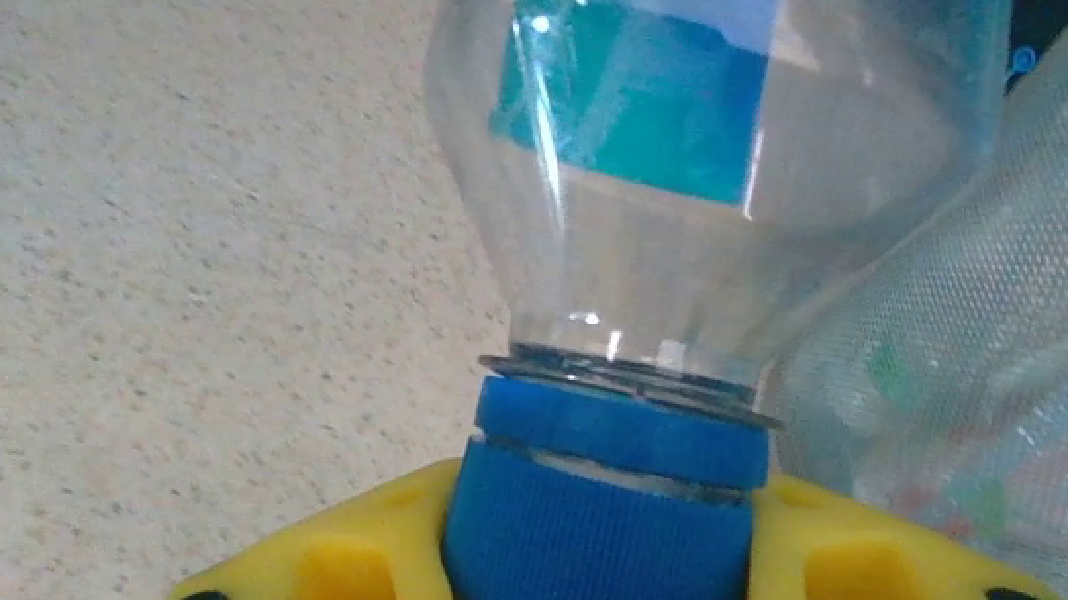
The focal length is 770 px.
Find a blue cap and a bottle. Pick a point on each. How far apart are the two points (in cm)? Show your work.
Blue cap: at (598, 567), depth ≈ 6.4 cm
Bottle: at (716, 59), depth ≈ 7.1 cm
Gap in the image plane ≈ 4.6 cm
Depth gap = 7.1 − 6.4 = 0.7 cm
Total distance = √(gap in the image plane² + depth gap²) = √(4.6² + 0.7²) = 4.7 cm
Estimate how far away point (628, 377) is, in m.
0.073
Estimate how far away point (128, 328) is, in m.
0.332
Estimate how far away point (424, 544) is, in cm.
7.1
